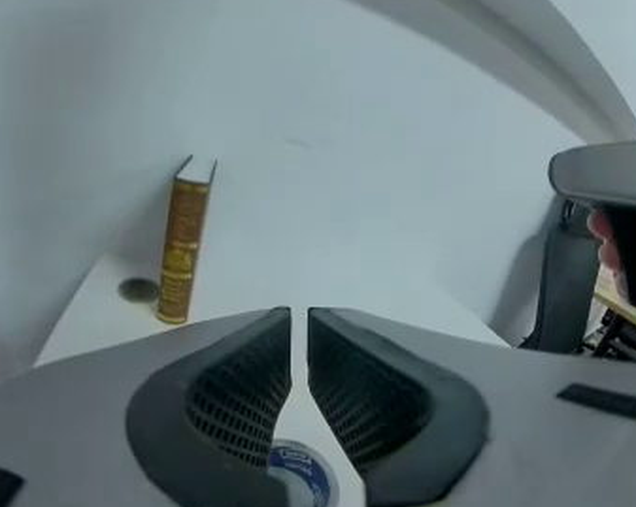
**What's the range from the camera to the surface at column 263, row 130? Roughly is fine. Say it as you would aloud.**
four hundred forty-five millimetres

**Give the depth of the surface at column 180, row 227 relative to the camera. Roughly is fine. Say it as you would aloud.**
three hundred twenty-nine millimetres

**Check whether the surface at column 150, row 106 lies at a greater depth than the surface at column 102, row 223. True or false?**
false

**Judge whether the surface at column 55, row 70 lies more than 160 millimetres away from the camera. True or false?**
true

**How much distance separates the camera from the surface at column 395, row 42? Roughly is fine. Say it as you would aloud.**
four hundred thirty-six millimetres

**Give me the depth of the surface at column 91, row 276. Roughly is fine. Say it as you would aloud.**
four hundred eight millimetres

**Estimate, in the real 3D scene, the distance from the surface at column 263, row 130 to the surface at column 395, row 42. Roughly is fine. Say it as you would aloud.**
three hundred fifteen millimetres

